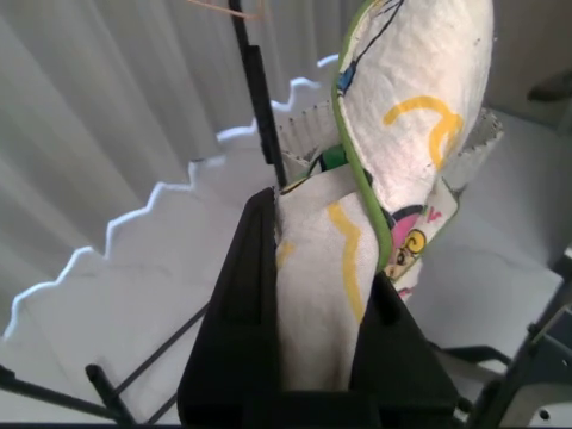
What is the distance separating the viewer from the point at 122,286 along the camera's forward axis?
50.74 inches

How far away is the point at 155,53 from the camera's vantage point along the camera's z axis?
1.172m

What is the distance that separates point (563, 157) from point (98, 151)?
1570 mm

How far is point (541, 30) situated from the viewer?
131.3 cm

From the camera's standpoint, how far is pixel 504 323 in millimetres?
1086

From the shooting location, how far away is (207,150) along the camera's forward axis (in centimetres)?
155.6

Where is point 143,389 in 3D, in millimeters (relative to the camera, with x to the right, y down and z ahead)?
(-408, 502, 1075)

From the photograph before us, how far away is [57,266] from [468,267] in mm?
1376

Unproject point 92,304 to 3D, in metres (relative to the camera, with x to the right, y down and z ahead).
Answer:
(-0.656, 0.306, 1.261)

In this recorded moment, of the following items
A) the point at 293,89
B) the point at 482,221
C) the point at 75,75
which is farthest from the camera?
the point at 293,89

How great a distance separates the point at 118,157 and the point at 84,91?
26.6 cm

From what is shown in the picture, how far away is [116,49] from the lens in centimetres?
107.6

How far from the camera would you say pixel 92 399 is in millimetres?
1074

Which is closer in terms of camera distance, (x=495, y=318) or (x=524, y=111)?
(x=495, y=318)

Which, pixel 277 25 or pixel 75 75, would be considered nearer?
pixel 75 75

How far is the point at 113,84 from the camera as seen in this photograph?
113.1 cm

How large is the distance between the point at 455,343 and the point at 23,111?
52.16 inches

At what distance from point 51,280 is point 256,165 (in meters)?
0.875

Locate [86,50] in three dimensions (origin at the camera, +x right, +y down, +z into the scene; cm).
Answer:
(-54.8, -45.0, 102.1)

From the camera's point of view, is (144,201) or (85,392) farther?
(144,201)

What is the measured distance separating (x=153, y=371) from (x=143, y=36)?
98.9cm

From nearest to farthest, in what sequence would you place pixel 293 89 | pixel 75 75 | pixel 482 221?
pixel 75 75 → pixel 482 221 → pixel 293 89

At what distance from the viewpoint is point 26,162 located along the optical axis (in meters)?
1.066
